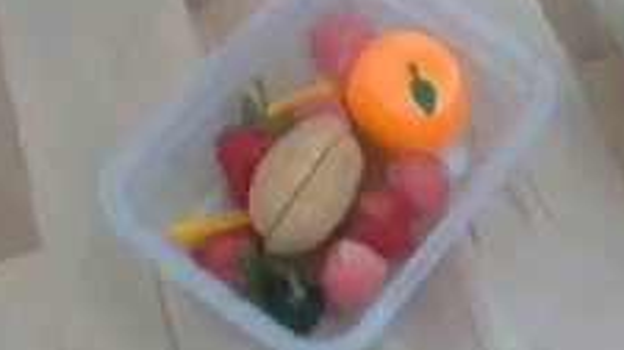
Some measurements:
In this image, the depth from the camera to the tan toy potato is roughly 13.7 in.
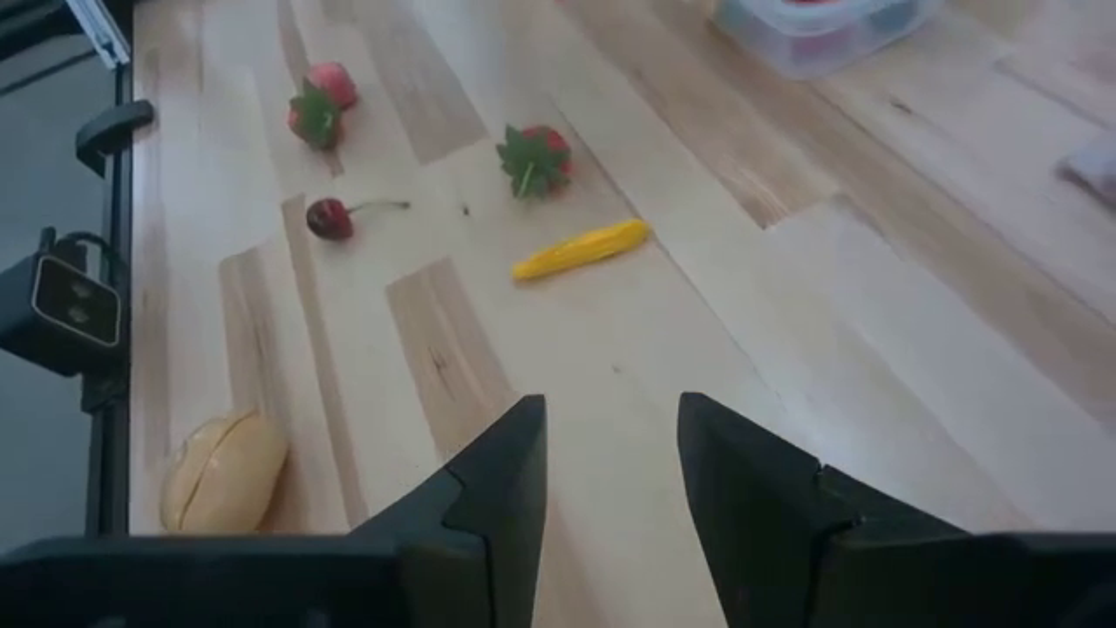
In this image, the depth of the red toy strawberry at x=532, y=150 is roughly 11.2 in.
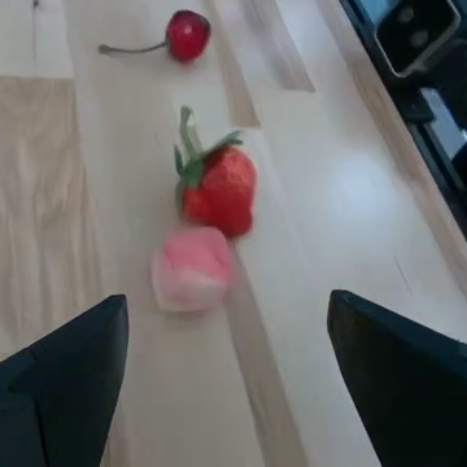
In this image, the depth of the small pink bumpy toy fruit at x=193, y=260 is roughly 5.4 in.
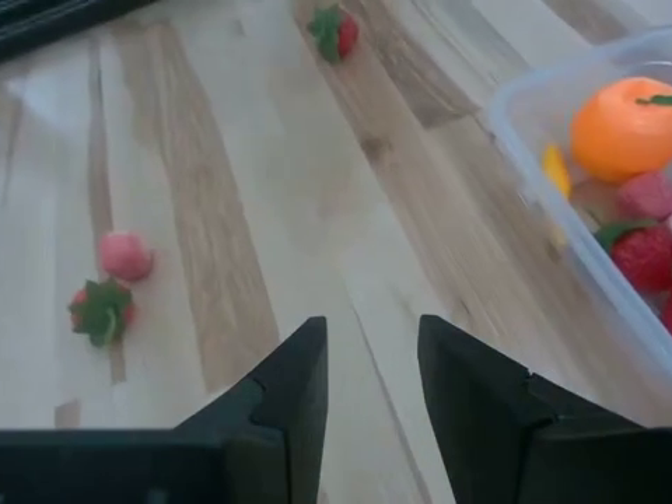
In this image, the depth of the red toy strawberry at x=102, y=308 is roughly 9.9 in.
